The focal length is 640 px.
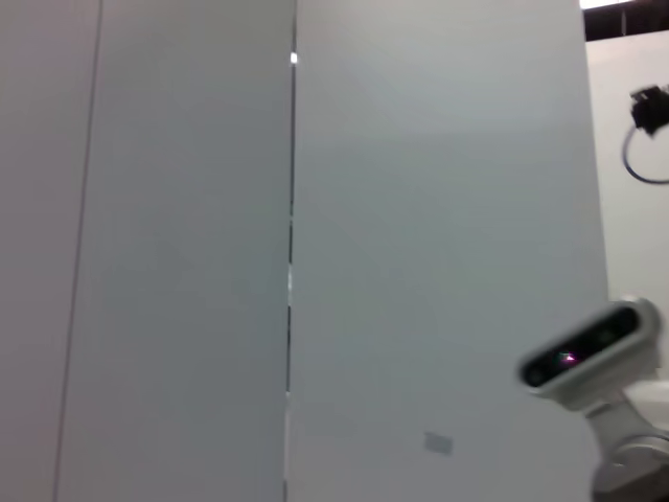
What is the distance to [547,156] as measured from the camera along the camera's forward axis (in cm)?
79.2

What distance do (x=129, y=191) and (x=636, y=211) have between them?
6.909ft

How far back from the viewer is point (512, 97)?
0.824 m

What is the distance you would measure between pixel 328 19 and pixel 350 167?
239mm

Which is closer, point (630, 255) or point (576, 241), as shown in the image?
point (576, 241)

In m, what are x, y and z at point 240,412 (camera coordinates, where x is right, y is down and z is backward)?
(-0.099, 0.181, -0.727)

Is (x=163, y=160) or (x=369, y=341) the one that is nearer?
(x=163, y=160)

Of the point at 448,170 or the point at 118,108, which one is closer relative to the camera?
the point at 118,108

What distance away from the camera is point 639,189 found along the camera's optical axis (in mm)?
2259

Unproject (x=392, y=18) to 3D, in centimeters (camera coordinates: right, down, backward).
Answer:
(9.2, -33.6, -91.3)

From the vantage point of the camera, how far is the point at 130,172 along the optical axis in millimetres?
574

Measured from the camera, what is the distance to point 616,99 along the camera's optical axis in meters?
2.352

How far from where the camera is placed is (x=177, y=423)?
612 mm

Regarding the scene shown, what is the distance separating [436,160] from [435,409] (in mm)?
320

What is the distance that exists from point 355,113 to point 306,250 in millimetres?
207

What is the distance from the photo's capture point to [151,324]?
0.585m

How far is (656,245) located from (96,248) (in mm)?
2148

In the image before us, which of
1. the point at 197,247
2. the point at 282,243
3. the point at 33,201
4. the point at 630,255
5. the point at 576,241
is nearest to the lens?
the point at 33,201

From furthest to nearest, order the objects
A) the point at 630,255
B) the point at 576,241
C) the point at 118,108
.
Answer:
the point at 630,255, the point at 576,241, the point at 118,108

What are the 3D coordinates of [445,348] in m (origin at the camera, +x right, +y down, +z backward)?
(0.146, 0.117, -0.785)

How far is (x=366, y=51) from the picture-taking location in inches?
36.03

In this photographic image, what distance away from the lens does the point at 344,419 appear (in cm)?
80.9

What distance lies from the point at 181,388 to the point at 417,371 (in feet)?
1.002
